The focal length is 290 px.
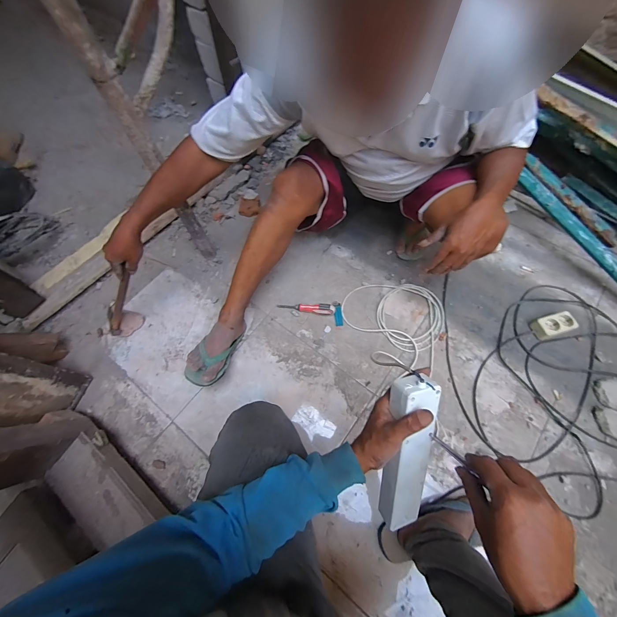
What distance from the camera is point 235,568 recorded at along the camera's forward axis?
0.341 meters

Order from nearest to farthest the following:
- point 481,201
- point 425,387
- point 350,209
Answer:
point 425,387 < point 481,201 < point 350,209

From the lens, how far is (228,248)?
1.009 metres

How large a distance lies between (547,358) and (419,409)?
2.448 feet

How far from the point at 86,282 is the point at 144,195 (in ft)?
1.663

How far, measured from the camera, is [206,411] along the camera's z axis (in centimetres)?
80.6

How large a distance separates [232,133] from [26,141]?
1.271 metres

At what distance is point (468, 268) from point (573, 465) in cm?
58.2

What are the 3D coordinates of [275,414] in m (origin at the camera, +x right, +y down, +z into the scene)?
(-0.052, 0.167, 0.452)

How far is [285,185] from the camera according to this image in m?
0.689

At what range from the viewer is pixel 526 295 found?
907 mm

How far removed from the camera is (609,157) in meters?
0.874

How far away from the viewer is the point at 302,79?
0.524 meters

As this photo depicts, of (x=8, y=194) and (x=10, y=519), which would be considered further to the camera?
(x=8, y=194)

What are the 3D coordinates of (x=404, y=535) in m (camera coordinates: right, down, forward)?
(0.210, 0.496, 0.628)

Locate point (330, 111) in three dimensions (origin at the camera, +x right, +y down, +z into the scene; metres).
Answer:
(0.043, -0.393, 0.573)

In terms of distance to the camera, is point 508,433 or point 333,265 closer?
point 508,433

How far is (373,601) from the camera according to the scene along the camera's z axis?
631 mm

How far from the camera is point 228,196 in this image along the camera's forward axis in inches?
43.43

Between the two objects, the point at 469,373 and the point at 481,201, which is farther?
the point at 469,373

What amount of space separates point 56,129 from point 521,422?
1.959 meters

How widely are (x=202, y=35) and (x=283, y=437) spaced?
1300 mm

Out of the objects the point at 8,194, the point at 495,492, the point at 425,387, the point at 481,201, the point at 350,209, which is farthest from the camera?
the point at 8,194
